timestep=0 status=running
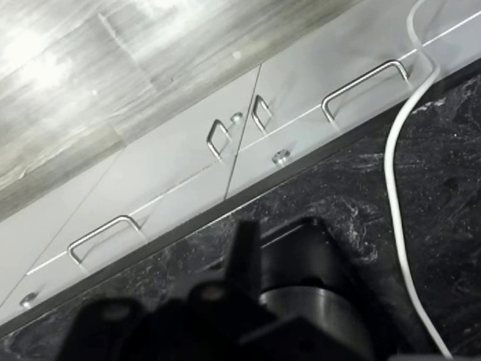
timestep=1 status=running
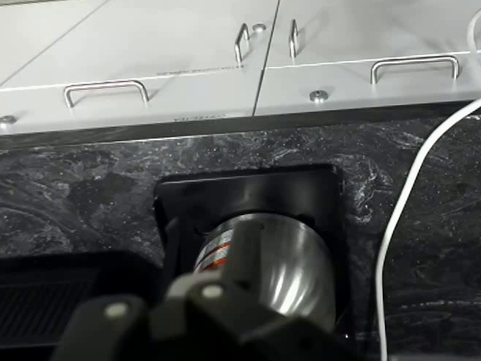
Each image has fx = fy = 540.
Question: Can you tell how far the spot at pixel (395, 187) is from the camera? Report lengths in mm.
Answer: Looks like 610 mm.

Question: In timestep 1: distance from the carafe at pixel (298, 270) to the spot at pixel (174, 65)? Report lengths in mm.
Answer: About 420 mm.

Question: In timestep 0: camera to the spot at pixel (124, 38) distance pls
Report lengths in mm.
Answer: 1458 mm or so.

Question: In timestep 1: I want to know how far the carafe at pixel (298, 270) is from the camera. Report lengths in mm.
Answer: Depth: 569 mm.

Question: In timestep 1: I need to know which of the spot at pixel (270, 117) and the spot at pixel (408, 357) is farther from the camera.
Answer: The spot at pixel (408, 357) is more distant.

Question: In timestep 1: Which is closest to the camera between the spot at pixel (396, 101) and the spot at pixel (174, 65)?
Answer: The spot at pixel (396, 101) sits closer.

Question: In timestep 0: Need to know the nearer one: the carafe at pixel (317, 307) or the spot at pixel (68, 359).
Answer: It looks like the spot at pixel (68, 359) is nearer.

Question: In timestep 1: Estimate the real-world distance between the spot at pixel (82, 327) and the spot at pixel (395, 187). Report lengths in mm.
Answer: Approximately 545 mm.

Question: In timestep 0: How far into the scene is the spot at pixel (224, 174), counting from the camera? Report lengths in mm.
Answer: The depth is 726 mm.

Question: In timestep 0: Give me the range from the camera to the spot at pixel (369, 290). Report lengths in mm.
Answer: The depth is 604 mm.

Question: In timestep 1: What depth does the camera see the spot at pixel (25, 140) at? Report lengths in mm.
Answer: About 657 mm from the camera.

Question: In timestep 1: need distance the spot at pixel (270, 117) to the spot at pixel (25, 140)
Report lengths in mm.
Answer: Around 285 mm, point to point.

